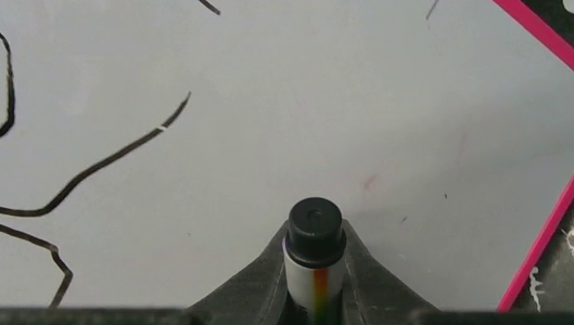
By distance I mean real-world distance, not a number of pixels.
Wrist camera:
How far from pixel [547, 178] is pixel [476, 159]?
0.037 m
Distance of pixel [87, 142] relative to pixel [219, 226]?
0.043 m
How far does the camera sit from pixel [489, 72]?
0.155 m
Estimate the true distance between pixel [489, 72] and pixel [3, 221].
0.151 m
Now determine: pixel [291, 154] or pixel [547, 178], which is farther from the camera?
pixel [547, 178]
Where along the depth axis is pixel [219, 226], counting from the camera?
0.140 m
